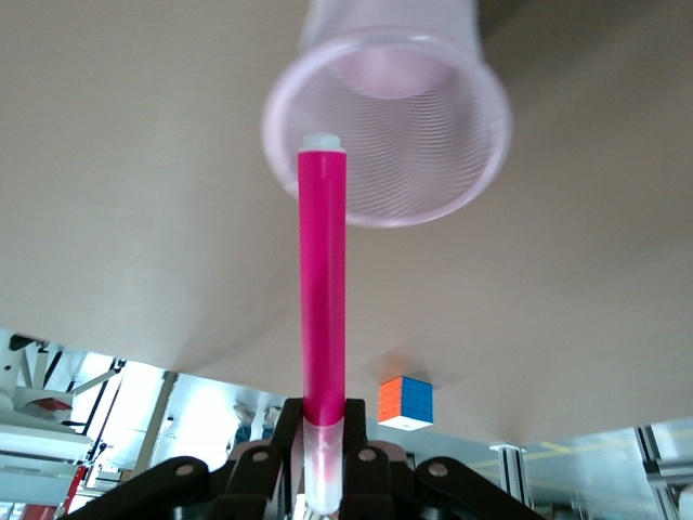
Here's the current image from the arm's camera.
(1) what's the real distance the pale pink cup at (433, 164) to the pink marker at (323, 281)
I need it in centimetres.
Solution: 10.2
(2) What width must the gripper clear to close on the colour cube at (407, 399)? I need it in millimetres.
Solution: 81
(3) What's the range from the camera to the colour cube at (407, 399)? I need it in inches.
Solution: 24.0
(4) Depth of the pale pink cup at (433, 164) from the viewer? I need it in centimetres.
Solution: 20.2
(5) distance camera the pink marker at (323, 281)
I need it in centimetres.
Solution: 13.0
